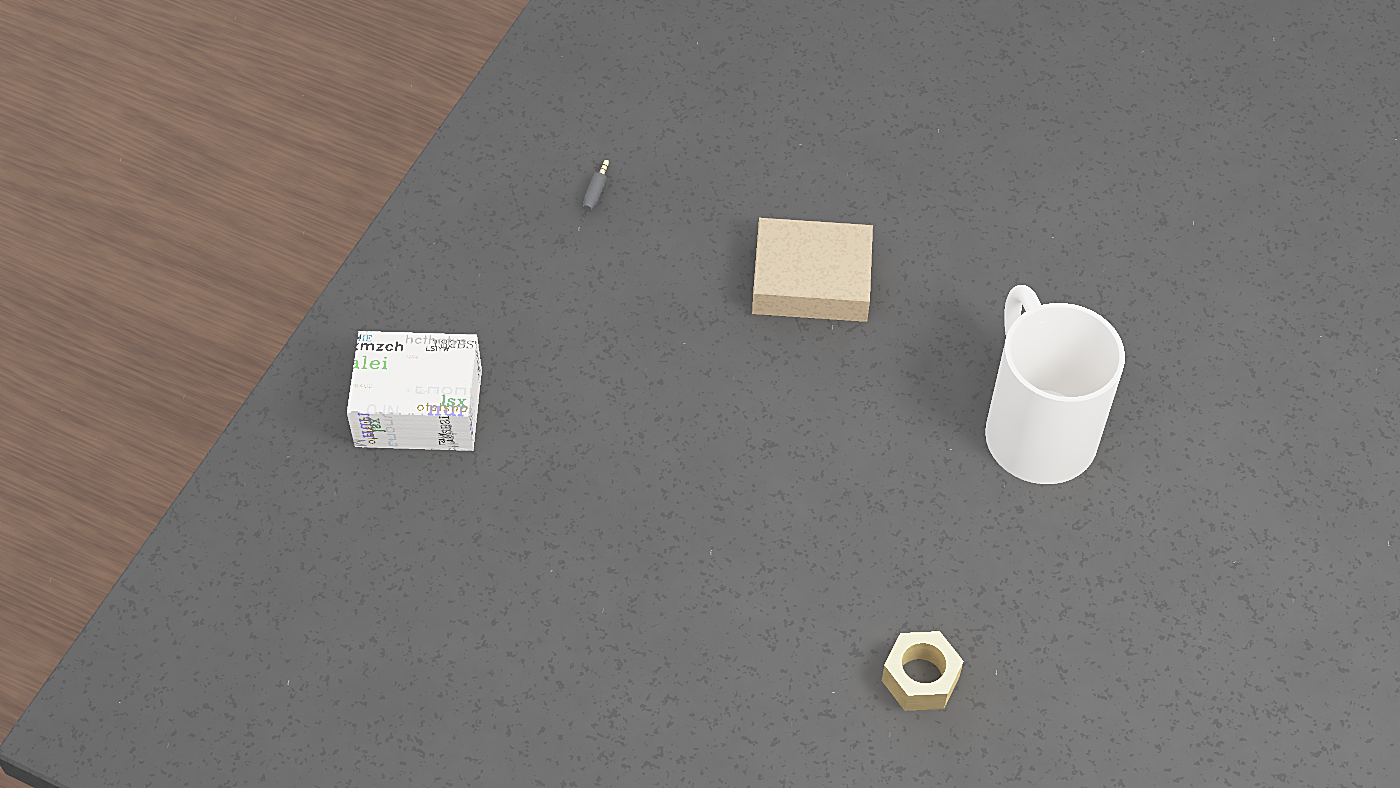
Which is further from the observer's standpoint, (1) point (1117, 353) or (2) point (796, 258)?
(2) point (796, 258)

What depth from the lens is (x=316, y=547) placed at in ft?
4.07

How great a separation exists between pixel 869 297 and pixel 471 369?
9.92 inches

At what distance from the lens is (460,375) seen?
4.130ft

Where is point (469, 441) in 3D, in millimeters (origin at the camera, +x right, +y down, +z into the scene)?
(-138, 29, 1267)

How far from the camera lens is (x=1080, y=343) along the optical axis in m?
1.25

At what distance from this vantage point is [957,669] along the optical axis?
3.865ft

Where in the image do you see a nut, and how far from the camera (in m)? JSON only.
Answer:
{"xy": [928, 651], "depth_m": 1.194}

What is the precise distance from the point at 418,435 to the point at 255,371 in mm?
1003

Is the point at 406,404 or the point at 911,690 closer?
the point at 911,690

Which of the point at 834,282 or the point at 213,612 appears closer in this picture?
the point at 213,612

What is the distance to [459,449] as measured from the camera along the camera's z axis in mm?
1275

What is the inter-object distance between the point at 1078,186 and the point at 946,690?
392 mm

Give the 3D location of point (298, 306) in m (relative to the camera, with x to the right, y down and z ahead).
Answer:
(-0.431, -0.094, 2.266)

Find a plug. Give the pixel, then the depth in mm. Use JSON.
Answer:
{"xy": [595, 188], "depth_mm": 1377}

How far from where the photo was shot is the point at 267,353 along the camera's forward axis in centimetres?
223.2

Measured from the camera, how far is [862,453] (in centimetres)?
127.9

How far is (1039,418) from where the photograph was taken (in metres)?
1.21

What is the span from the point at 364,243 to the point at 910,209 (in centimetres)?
35.6
